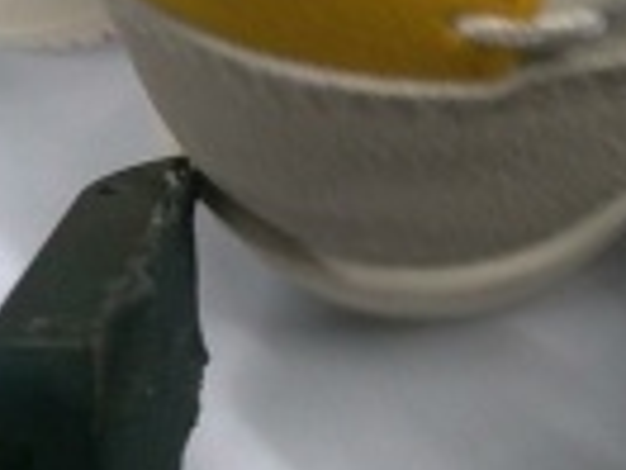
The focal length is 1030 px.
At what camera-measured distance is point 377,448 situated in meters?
0.114

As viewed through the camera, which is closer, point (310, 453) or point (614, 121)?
point (614, 121)

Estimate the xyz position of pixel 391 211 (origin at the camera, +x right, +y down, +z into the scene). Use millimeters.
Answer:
(6, -2, 81)

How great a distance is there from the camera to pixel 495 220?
0.271ft

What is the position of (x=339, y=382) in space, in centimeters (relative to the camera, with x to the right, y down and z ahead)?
(0.3, 1.6, 11.7)

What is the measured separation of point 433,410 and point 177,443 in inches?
1.46

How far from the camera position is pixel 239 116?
74mm

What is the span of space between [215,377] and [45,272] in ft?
0.150

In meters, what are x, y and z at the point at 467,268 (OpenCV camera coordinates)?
(0.013, 0.003, 0.089)

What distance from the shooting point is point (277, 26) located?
0.075 m

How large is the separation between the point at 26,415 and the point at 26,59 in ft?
0.267

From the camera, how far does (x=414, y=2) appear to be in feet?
0.201

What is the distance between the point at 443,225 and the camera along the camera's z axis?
8.3 cm

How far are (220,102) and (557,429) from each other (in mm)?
59

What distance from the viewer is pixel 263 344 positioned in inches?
4.73

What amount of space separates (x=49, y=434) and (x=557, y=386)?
2.49 inches

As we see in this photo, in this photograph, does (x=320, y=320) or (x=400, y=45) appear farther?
(x=320, y=320)

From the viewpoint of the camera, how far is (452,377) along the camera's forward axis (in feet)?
0.378

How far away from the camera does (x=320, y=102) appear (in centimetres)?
7.0

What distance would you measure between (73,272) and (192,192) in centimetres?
1.9
